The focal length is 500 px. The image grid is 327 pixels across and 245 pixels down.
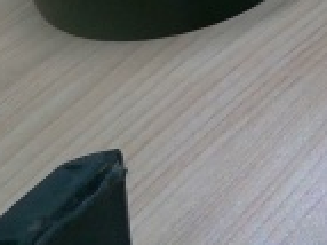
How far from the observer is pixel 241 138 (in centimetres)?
17.2

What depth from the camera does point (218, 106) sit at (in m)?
0.19

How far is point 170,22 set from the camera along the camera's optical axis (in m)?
0.22

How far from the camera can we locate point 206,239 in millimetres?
147

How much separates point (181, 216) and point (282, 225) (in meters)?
0.03

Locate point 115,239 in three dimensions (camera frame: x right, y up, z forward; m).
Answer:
(-0.008, -0.021, 0.091)

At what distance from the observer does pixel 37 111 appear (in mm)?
215

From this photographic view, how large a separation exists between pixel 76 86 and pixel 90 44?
28 mm

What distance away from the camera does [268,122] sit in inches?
6.81

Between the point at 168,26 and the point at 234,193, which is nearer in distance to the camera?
the point at 234,193

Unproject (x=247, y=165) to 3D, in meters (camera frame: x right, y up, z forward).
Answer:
(0.028, -0.014, 0.162)

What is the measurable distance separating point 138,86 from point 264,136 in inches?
2.43

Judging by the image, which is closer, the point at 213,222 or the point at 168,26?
the point at 213,222

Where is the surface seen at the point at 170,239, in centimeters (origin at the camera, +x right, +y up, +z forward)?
(0.2, -3.5, 15.1)

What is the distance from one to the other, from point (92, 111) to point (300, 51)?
0.09m

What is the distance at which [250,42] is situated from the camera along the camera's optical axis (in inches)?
8.20

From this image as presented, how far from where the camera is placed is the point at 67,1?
23.0cm

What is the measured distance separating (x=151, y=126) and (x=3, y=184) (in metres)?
0.06

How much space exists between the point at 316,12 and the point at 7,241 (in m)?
0.18

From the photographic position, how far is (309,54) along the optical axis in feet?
0.63
